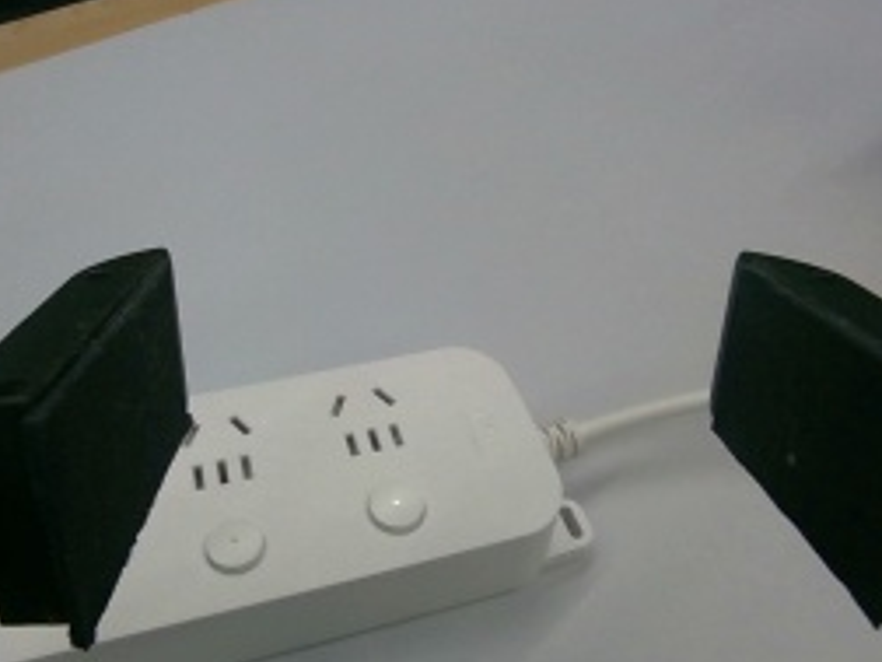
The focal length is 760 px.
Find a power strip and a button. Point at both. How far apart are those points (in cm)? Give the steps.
Power strip: at (362, 506), depth ≈ 20.0 cm
Button: at (239, 541), depth ≈ 18.9 cm
Difference across the image ≈ 3.1 cm
Depth difference = 20.0 - 18.9 = 1.1 cm
Total distance = √(difference across the image² + depth difference²) = √(3.1² + 1.1²) = 3.3 cm
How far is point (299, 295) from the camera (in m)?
0.301
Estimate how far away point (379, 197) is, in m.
0.347
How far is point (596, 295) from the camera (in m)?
0.306
